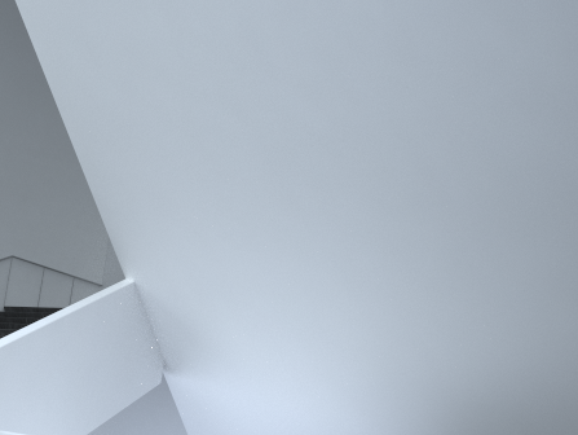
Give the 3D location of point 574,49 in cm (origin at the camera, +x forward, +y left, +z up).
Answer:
(909, -219, 128)

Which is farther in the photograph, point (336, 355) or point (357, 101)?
point (336, 355)

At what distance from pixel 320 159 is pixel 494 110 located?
2.78 metres

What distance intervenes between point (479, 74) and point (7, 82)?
1627cm

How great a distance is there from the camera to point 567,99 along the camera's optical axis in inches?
372

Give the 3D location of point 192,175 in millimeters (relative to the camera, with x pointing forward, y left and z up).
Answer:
(14750, 1246, 534)

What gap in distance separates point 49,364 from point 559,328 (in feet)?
25.2

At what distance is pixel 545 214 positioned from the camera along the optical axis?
1050 centimetres

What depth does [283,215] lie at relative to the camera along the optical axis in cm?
1377

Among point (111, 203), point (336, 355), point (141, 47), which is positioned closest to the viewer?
point (141, 47)

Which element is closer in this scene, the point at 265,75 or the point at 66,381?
the point at 265,75

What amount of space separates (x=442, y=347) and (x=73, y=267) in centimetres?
1493

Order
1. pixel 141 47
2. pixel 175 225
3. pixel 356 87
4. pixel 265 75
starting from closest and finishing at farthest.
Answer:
pixel 356 87 < pixel 265 75 < pixel 141 47 < pixel 175 225

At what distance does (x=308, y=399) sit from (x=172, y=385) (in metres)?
4.39

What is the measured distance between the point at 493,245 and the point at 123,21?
5195 mm

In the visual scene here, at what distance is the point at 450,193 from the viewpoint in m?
11.3

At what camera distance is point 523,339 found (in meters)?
11.9

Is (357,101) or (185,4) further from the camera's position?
(185,4)

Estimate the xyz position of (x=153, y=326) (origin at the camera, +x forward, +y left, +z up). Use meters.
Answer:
(19.12, 2.28, -1.83)

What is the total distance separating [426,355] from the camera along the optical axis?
13488 mm

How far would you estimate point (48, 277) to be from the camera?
2562 cm

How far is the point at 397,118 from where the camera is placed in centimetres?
1112

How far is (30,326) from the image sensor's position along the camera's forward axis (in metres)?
15.7
